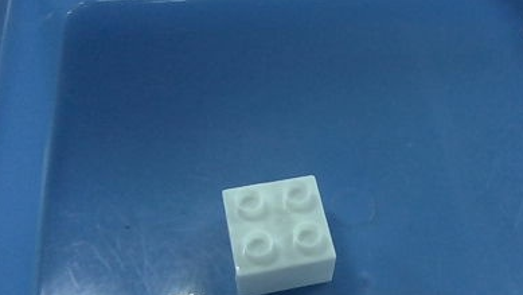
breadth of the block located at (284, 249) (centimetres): 3.1
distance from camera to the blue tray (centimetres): 25.8
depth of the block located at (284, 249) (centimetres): 19.7
